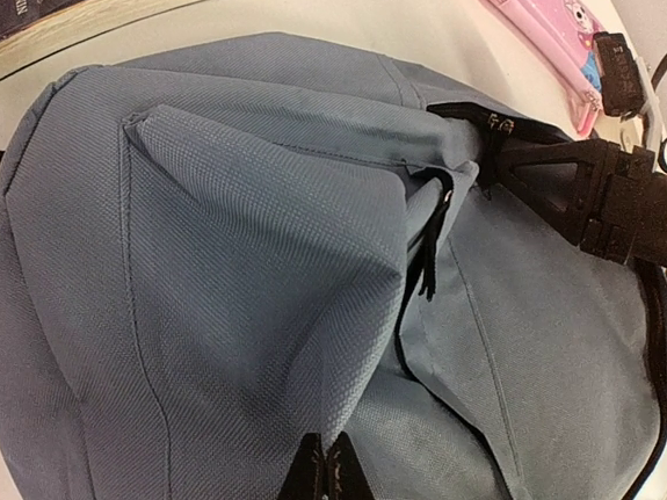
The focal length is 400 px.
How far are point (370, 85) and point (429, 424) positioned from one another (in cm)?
17.8

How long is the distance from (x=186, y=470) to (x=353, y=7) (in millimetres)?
285

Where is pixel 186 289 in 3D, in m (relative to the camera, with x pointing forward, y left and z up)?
(0.140, 0.055, -0.015)

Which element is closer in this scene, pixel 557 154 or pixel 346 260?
pixel 346 260

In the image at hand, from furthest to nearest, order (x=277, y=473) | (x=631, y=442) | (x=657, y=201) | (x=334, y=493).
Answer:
(x=631, y=442), (x=657, y=201), (x=277, y=473), (x=334, y=493)

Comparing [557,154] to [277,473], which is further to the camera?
[557,154]

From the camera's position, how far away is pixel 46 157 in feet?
0.431

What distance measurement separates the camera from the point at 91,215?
0.435 ft

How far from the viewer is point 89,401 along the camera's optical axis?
0.133 meters

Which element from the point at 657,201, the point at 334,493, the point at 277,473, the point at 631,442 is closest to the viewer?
the point at 334,493

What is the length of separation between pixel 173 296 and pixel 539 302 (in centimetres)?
20.2

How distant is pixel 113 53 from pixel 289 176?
0.148 metres

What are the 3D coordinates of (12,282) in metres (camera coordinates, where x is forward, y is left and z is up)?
(0.134, 0.142, -0.015)

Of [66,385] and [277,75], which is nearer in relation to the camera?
[66,385]

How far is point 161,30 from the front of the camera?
0.627 feet

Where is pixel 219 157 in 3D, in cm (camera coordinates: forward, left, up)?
(13.1, 4.0, 3.2)

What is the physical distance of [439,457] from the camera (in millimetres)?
171

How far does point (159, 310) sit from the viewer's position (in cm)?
13.7

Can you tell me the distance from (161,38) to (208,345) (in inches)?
6.84

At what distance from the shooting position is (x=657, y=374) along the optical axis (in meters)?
0.228

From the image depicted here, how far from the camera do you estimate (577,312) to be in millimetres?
223

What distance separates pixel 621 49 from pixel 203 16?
26.0 centimetres

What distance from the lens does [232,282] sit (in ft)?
0.468
